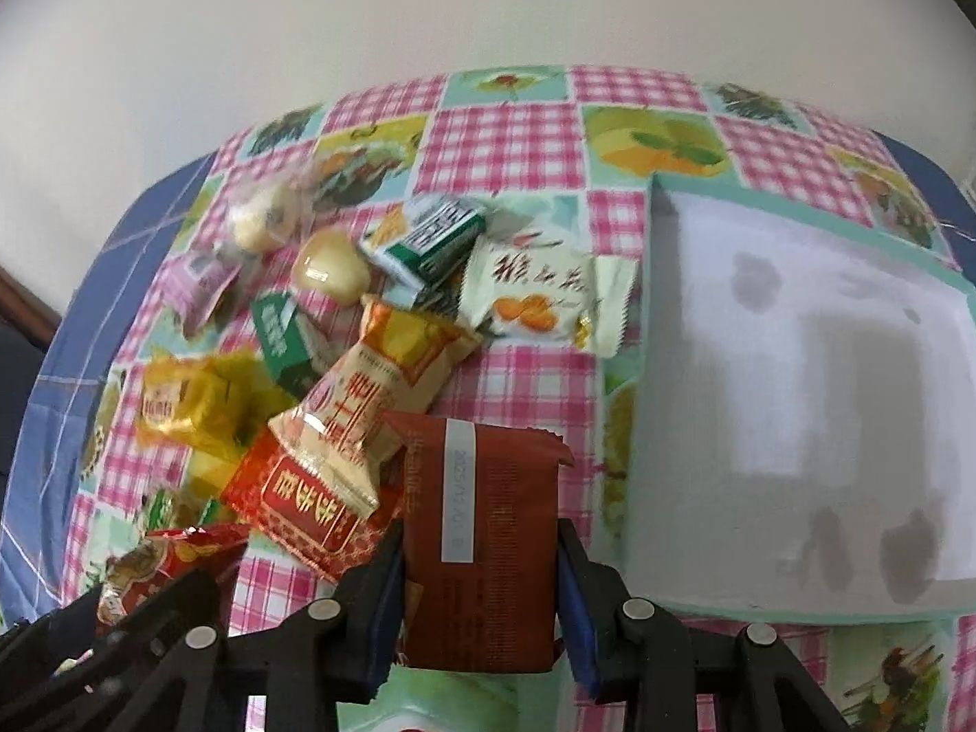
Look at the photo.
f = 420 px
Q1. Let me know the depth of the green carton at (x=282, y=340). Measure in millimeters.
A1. 191 millimeters

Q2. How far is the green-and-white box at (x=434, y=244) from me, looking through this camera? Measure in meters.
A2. 0.217 meters

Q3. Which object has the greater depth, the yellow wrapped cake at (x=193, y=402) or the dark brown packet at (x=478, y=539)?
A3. the yellow wrapped cake

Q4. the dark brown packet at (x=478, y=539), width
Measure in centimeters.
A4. 3.9 centimeters

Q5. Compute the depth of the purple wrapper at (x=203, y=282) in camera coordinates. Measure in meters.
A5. 0.245 meters

